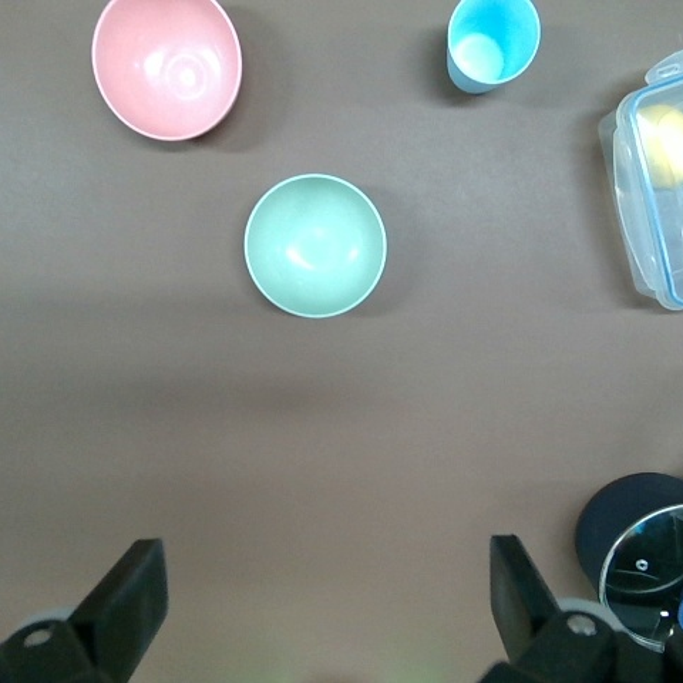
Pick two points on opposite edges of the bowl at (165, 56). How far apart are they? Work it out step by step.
Physical size ≈ 13.6 cm
Edges: (94, 70), (241, 70)
Size in pixels = 241 - 94 = 147 px
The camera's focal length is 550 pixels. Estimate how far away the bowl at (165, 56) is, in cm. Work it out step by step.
Depth = focal length * physical size / size in pixels = 550 * 13.6 / 147 = 50.9 cm
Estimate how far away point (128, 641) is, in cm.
12.6
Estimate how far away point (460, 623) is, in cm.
66.7
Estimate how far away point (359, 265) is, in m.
0.571
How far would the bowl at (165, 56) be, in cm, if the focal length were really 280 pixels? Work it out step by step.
Depth = focal length * physical size / size in pixels = 280 * 13.6 / 147 = 25.9 cm
